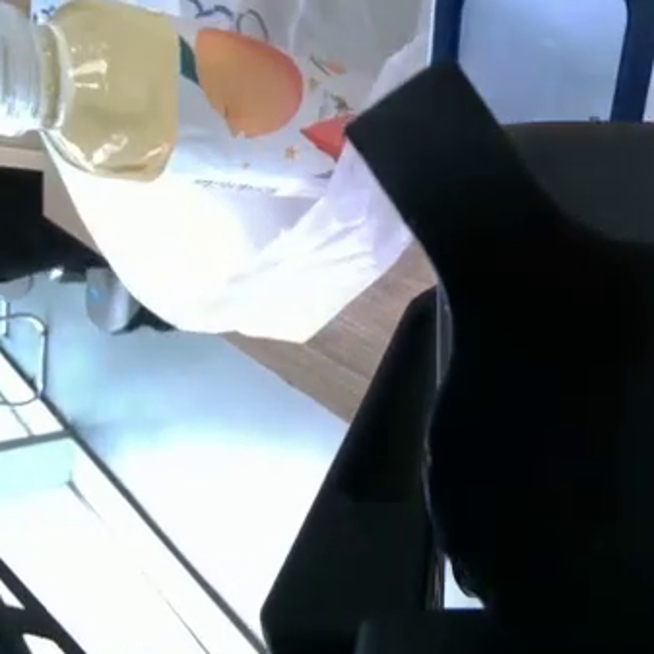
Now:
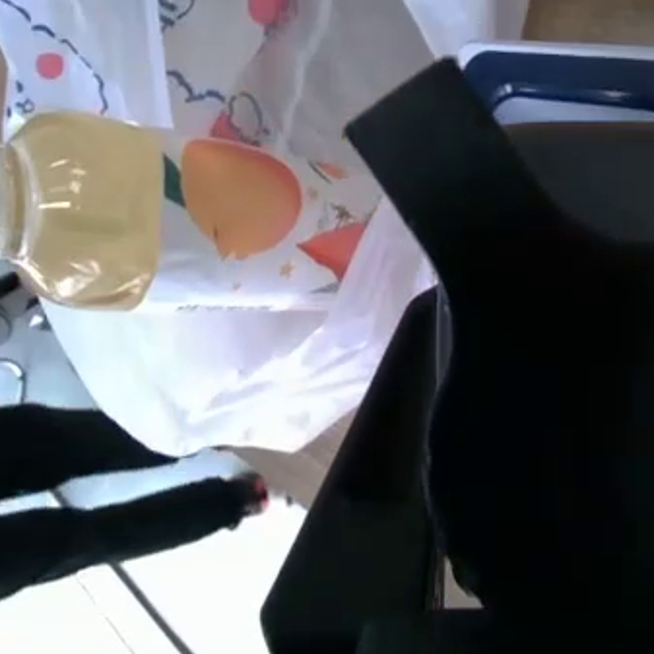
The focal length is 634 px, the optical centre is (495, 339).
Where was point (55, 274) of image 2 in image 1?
[87, 144]
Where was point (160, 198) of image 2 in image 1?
[177, 76]
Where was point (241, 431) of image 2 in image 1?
[254, 317]
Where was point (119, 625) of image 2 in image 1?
[144, 566]
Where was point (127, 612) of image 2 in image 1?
[151, 554]
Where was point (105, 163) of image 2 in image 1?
[129, 44]
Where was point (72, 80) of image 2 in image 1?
out of view
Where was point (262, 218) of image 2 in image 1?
[269, 104]
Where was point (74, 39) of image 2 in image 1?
out of view
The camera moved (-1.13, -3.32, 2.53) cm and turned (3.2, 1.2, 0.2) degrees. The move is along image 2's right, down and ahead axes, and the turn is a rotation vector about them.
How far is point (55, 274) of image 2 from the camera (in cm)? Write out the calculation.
Match in image 1: (87, 144)
Lens distortion: small
Corrected for the turn = (87, 144) rotated by (-3.2, -1.2, -0.2) degrees = (74, 181)
Disparity in y = 181 − 274 = -93 px
Pixels from centre = 181 − 339 = -158 px
Depth = (focal length × move down − pixels from centre × move ahead) / disparity = (634 × (-3.32) − (-158) × 2.53) / (-93) = (-2104.88 − (-399.74)) / (-93) = -1705.14 / (-93) = 18.3 cm
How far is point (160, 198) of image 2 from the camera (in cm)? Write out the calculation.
Match in image 1: (177, 76)
Lens distortion: small
Corrected for the turn = (177, 76) rotated by (-3.2, -1.2, -0.2) degrees = (166, 115)
Disparity in y = 115 − 198 = -83 px
Pixels from centre = 115 − 339 = -224 px
Depth = (focal length × move down − pixels from centre × move ahead) / disparity = (634 × (-3.32) − (-224) × 2.53) / (-83) = (-2104.88 − (-566.72)) / (-83) = -1538.16 / (-83) = 18.5 cm
